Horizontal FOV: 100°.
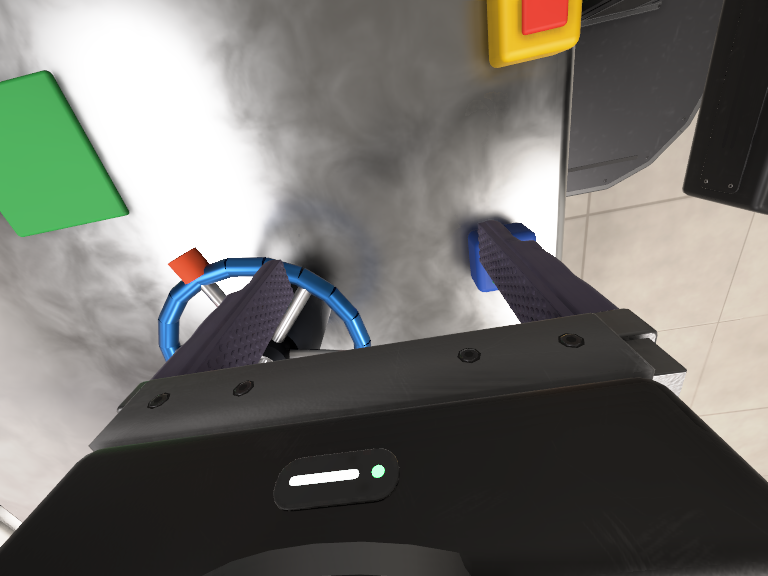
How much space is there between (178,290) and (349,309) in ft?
0.459

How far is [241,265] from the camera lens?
0.834ft

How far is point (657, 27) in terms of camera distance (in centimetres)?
74.4

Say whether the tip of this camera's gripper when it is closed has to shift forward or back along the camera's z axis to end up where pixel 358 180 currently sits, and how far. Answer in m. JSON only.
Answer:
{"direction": "forward", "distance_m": 0.141}

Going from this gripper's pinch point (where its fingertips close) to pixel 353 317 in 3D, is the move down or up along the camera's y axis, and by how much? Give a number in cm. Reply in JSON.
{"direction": "down", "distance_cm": 4.1}

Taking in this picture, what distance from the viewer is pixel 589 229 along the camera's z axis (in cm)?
122.1

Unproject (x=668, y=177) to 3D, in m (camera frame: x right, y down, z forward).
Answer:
(0.998, -0.388, 1.134)

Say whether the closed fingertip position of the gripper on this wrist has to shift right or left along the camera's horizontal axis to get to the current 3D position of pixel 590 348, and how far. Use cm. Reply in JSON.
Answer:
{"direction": "right", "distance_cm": 4.2}

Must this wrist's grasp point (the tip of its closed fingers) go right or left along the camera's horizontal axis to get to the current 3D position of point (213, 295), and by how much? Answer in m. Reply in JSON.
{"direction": "left", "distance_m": 0.140}

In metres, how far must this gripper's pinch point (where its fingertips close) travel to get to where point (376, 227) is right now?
0.171

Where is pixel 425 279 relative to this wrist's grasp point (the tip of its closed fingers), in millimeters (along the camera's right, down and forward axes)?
(50, 6, 192)

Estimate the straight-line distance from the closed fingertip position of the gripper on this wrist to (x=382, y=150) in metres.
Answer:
0.174

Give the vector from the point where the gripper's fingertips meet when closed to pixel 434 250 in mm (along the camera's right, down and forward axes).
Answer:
(58, -26, 176)

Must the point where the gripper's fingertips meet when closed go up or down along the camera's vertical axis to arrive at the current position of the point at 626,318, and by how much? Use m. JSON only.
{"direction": "down", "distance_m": 0.023}

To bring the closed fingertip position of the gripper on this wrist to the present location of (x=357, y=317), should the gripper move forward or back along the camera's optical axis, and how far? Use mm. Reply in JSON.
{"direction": "forward", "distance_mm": 93}

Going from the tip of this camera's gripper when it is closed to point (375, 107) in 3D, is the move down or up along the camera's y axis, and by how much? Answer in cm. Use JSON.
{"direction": "up", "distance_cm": 15.0}

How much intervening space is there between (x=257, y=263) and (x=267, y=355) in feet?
0.267

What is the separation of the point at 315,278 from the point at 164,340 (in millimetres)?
151

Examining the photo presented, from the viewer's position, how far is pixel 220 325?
0.409ft

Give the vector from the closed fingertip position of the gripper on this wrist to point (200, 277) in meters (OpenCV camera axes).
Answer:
(-0.145, 0.007, 0.073)
